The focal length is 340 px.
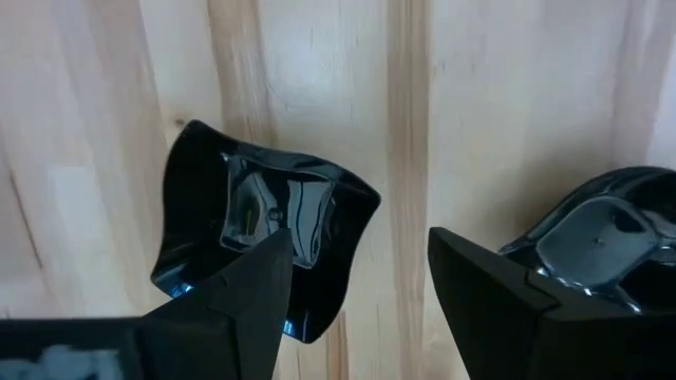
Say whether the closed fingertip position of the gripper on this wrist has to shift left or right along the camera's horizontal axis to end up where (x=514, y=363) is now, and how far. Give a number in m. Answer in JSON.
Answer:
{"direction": "right", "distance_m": 0.024}

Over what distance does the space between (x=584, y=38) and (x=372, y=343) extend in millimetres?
184

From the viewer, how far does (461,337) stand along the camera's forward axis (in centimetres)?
8.6

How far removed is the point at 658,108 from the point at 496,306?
149 mm

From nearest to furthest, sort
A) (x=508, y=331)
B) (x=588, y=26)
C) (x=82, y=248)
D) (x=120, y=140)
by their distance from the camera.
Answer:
(x=508, y=331)
(x=588, y=26)
(x=120, y=140)
(x=82, y=248)

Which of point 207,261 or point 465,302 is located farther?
point 207,261

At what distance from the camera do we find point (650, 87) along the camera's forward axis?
0.487 feet

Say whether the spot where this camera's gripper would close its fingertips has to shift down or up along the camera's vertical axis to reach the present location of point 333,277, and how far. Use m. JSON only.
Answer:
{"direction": "down", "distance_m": 0.026}

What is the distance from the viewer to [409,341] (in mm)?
196

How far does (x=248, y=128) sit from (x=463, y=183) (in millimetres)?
108

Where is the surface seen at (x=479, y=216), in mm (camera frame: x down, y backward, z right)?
(15, -172, 72)

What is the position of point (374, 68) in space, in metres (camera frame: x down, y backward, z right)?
(-0.054, -0.155, 0.017)

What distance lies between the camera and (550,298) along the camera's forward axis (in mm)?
63

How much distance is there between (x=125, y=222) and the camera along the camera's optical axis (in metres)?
0.188

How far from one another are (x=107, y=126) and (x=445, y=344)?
217 mm

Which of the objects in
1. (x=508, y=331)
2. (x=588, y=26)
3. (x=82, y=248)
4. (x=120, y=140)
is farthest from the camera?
(x=82, y=248)

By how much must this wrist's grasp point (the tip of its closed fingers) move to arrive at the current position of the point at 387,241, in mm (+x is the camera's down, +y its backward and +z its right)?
(9, -70, 16)

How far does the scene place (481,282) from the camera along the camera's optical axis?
0.076 meters

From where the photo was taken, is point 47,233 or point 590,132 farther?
point 47,233

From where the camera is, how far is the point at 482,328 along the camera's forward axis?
76 mm

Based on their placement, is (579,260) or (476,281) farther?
(579,260)

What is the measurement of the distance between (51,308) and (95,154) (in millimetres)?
110

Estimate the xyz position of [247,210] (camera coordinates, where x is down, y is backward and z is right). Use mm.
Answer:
(12, -175, -45)

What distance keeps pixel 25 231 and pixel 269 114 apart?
0.528 ft

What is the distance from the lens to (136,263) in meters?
0.195

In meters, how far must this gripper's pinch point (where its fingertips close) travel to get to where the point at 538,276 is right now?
0.049

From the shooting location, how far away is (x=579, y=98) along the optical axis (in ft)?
0.499
